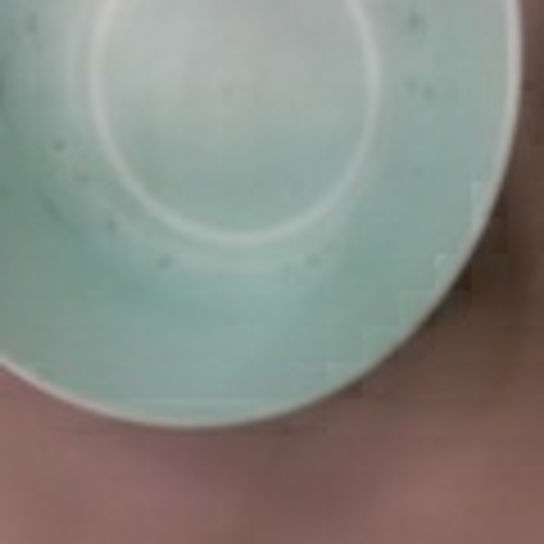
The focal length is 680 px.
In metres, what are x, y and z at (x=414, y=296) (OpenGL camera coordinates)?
(0.021, -0.001, -0.121)

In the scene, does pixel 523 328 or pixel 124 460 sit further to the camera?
pixel 124 460

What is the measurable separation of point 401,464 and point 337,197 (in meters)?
0.070

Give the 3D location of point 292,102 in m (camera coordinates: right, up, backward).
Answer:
(0.000, 0.045, -0.161)

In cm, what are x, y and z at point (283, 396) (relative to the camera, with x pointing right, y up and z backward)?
(-0.2, -2.0, -13.0)

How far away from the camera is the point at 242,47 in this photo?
6.34 inches

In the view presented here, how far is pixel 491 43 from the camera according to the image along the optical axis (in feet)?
0.369

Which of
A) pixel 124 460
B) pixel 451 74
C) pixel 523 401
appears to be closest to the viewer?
pixel 451 74

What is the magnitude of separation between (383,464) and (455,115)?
0.091 metres

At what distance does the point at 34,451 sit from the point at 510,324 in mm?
144

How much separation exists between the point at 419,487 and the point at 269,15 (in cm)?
12.0

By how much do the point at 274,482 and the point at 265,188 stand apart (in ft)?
0.265

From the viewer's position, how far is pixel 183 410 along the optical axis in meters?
0.137

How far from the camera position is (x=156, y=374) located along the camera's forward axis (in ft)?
0.483

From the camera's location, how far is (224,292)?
167 mm

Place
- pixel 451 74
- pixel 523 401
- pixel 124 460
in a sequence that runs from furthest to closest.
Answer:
pixel 124 460 > pixel 523 401 > pixel 451 74

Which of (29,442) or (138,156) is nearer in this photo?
(138,156)

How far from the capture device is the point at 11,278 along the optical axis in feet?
0.506

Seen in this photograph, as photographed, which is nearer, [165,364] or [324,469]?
[165,364]

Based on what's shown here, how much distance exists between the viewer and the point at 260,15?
15.8 cm

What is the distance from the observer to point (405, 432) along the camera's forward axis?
0.568 ft

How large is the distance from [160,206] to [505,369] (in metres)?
0.093

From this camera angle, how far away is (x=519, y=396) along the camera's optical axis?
0.163 m
